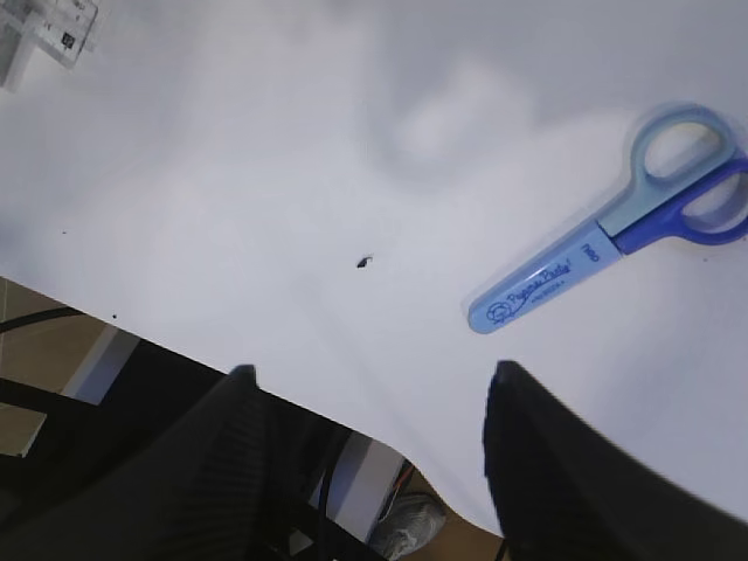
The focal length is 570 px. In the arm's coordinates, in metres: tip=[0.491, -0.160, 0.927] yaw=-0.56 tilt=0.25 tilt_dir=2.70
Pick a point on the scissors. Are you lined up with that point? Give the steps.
Scissors: at (645, 216)
Where the gripper would land: (443, 183)
Offset right in the picture ≈ 0.077 m
Offset up in the picture ≈ -0.005 m
Picture right, in the arm's axes = (cos(yaw), sin(yaw)) = (cos(-0.56), sin(-0.56)) = (0.847, -0.531)
Picture up, in the arm's axes = (-sin(yaw), cos(yaw)) = (0.531, 0.847)
Move = offset right · picture right + offset up · picture up = 0.077 · (0.847, -0.531) + (-0.005) · (0.531, 0.847) = (0.063, -0.045) m
Target = tip + move = (0.491, -0.160) + (0.063, -0.045) = (0.554, -0.205) m
Length of the move = √(0.063² + (-0.045)²) = 0.077 m
Lined up (within 0.02 m)? 0.077 ≥ 0.02, so no
